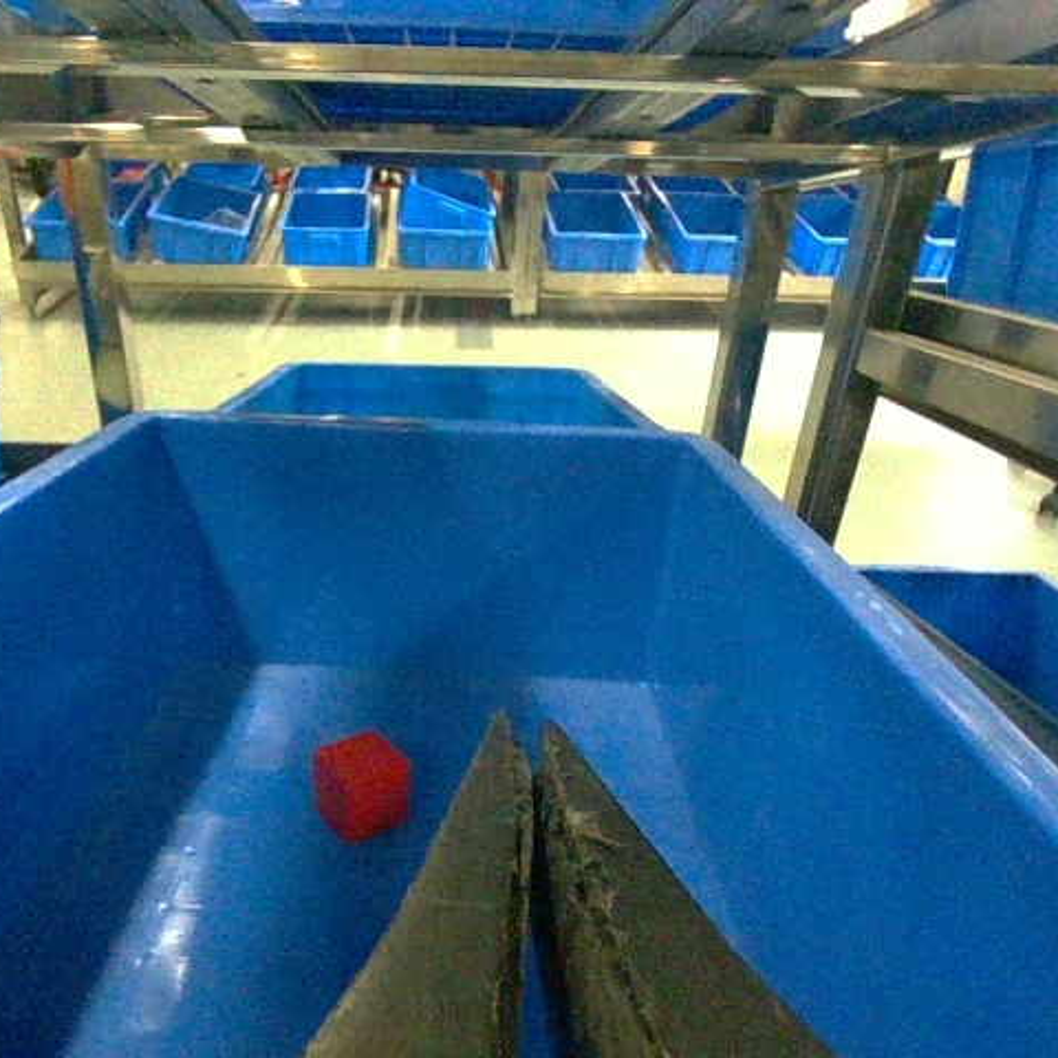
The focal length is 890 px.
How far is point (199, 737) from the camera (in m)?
0.509
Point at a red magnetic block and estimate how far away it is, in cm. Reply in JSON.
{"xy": [360, 772], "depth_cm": 42.7}
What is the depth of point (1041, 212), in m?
0.772
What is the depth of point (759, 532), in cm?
38.9
